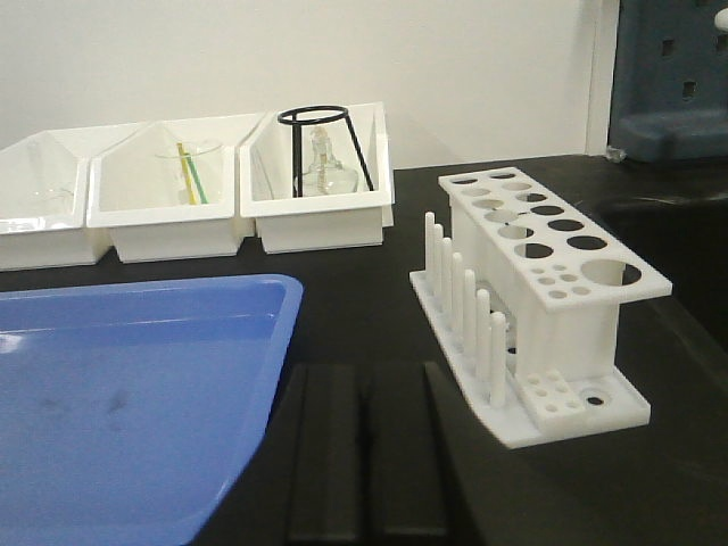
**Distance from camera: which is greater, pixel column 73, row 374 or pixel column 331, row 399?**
Pixel column 73, row 374.

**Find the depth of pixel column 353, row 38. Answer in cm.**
77.3 cm.

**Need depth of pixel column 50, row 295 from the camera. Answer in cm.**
50.0 cm.

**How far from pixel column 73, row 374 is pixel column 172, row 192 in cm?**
27.7 cm.

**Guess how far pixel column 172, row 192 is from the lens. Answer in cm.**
66.4 cm.

